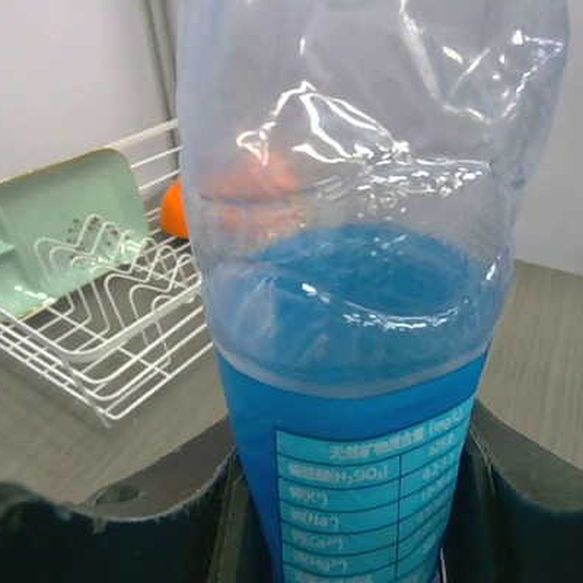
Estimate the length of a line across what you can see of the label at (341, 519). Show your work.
Real size ≈ 2.6 cm
Edge pixels: (281, 523), (448, 514)
Size in pixels = sqrt((448 - 281)^2 + (523 - 514)^2) = 167 px
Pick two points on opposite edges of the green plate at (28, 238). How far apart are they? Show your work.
Real size ≈ 13.2 cm
Edge pixels: (21, 174), (61, 295)
Size in pixels = sqrt((61 - 21)^2 + (295 - 174)^2) = 127 px
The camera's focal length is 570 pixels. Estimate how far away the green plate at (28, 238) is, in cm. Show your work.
Depth = focal length * real size / size in pixels = 570 * 13.2 / 127 = 59.2 cm
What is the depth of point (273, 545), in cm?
8.6
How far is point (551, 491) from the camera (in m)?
0.07
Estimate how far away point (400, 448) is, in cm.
7.7
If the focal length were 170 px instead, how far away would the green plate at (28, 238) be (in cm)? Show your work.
Depth = focal length * real size / size in pixels = 170 * 13.2 / 127 = 17.7 cm
